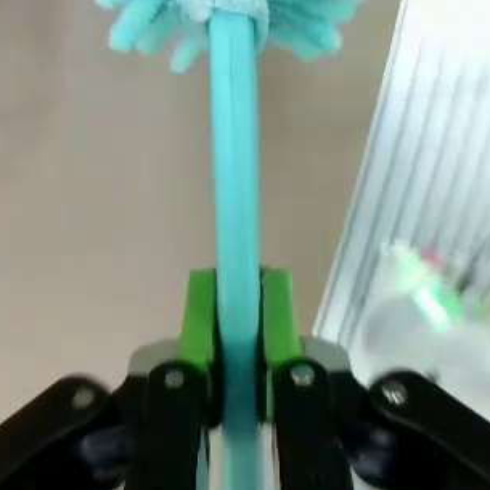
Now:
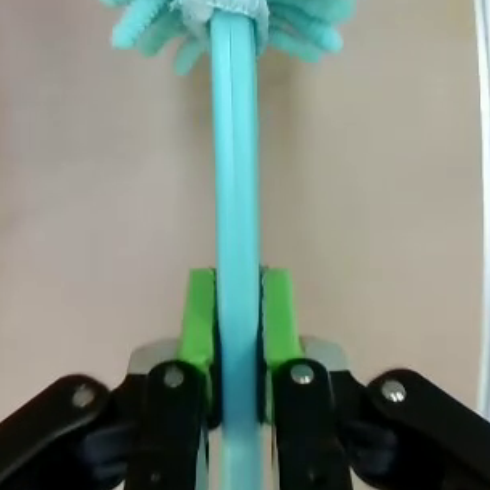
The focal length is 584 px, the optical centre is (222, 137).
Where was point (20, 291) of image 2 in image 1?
[59, 139]
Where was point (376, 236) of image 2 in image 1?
[288, 150]
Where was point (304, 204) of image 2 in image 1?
hidden
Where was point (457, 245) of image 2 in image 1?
[339, 168]
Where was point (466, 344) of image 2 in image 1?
[331, 232]
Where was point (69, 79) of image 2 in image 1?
[113, 9]
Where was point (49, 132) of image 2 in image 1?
[94, 42]
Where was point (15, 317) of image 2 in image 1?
[53, 155]
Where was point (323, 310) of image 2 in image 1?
hidden
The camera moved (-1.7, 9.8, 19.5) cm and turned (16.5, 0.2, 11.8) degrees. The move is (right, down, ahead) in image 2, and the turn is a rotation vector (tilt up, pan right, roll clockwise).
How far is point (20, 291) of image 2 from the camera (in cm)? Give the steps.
Match in image 1: (59, 139)
Lens distortion: too large to triangulate
Depth ≈ 35.1 cm
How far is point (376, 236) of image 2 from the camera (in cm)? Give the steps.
Match in image 1: (288, 150)
Lens distortion: too large to triangulate
Depth ≈ 35.6 cm
